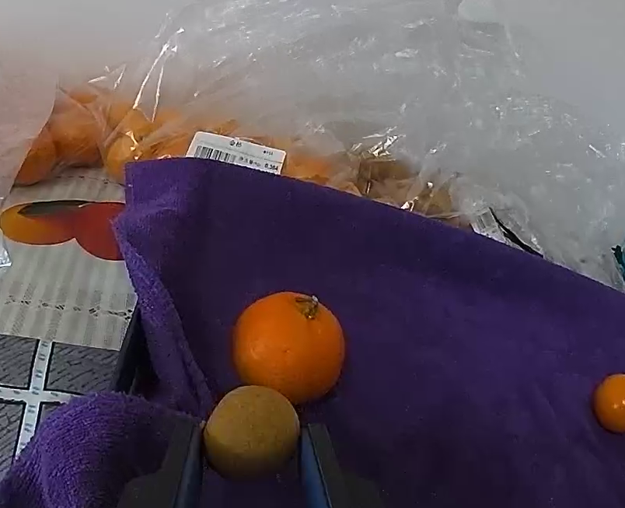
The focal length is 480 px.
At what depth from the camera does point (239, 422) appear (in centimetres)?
10.7

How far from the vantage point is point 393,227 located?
26.4cm

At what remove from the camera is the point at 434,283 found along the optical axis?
0.272 meters

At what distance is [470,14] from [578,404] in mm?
299

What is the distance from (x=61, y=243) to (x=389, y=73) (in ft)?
0.811

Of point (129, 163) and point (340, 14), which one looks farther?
point (340, 14)

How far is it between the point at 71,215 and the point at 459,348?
21.6cm

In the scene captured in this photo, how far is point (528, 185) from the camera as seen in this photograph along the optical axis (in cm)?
36.2

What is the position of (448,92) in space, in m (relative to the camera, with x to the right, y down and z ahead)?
(0.106, -0.124, 0.343)

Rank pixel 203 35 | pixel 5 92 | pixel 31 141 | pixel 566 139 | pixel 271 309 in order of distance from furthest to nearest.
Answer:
pixel 566 139 > pixel 203 35 > pixel 5 92 > pixel 31 141 > pixel 271 309

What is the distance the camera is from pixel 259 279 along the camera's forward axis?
0.734 ft

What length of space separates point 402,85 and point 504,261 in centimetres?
14.6

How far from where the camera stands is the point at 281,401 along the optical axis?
0.376 feet

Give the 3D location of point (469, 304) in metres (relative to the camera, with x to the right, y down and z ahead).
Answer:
(0.094, 0.028, 0.274)

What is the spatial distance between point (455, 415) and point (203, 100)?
22.9cm

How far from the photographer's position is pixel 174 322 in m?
0.151

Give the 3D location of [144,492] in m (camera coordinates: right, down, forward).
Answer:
(-0.031, 0.045, 0.079)

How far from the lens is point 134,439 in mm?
113

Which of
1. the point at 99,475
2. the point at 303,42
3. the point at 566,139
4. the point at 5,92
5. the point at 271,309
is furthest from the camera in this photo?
the point at 566,139

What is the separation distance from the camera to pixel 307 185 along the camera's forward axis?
0.838 feet

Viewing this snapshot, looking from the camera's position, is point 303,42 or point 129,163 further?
point 303,42

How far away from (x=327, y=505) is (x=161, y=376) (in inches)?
3.17
